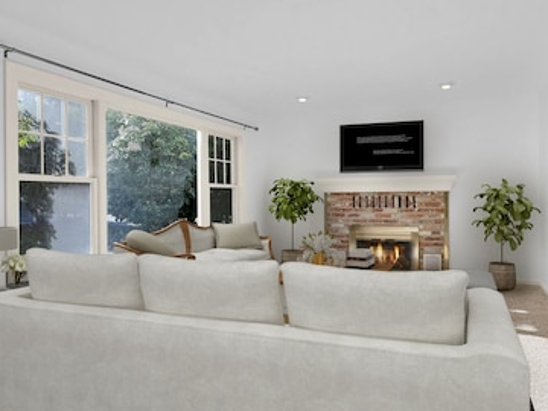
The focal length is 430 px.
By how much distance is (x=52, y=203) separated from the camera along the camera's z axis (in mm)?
4092

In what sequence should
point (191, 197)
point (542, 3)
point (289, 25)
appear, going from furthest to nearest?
point (191, 197)
point (289, 25)
point (542, 3)

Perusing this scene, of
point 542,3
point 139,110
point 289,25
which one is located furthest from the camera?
point 139,110

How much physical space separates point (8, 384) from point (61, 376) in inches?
14.9

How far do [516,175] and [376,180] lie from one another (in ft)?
6.27

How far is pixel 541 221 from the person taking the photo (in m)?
5.17

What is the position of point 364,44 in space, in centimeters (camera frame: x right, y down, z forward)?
(83, -145, 378)

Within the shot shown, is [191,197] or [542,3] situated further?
[191,197]

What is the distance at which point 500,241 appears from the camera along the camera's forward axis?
512 centimetres

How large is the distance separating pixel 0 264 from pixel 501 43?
443cm

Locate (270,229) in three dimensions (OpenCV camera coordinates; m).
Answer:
(-0.02, 0.38, 7.11)

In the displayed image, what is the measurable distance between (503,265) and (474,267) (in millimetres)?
649

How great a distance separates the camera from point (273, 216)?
7.06 metres

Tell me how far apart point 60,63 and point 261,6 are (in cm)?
194

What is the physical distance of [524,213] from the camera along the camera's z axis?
4.98 metres

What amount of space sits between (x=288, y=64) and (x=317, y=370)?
11.5ft

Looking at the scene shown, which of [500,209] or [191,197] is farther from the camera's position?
[191,197]

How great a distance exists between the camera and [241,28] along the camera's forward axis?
3511mm

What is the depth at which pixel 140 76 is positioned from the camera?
15.7 ft

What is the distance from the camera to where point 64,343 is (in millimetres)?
2167

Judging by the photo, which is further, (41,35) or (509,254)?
(509,254)

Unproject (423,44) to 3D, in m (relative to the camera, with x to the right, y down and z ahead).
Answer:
(1.37, -1.45, 3.73)

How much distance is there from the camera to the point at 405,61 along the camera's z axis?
13.9ft
